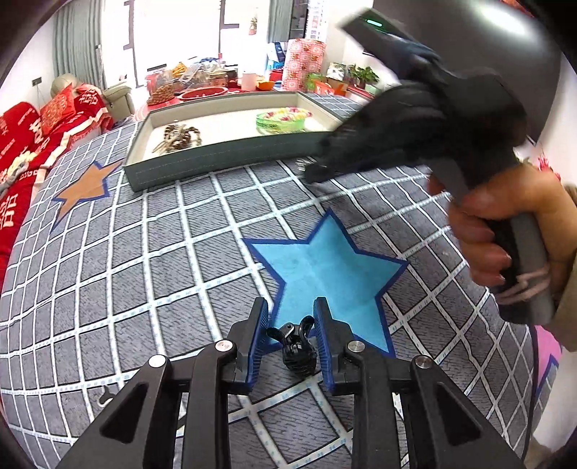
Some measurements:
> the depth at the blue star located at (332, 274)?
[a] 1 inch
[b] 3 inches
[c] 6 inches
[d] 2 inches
c
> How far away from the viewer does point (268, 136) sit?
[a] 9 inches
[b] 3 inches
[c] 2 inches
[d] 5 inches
a
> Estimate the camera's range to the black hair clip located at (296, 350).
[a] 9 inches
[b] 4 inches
b
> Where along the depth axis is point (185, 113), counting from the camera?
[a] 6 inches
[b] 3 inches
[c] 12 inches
c
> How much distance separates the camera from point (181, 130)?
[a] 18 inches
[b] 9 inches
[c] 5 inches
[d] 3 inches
b
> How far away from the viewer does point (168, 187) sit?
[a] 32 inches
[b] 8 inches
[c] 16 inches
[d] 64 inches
b
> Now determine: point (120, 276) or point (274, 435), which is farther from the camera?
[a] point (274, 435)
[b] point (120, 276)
b
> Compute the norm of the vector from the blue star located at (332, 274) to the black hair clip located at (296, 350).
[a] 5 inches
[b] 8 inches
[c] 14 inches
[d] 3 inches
d
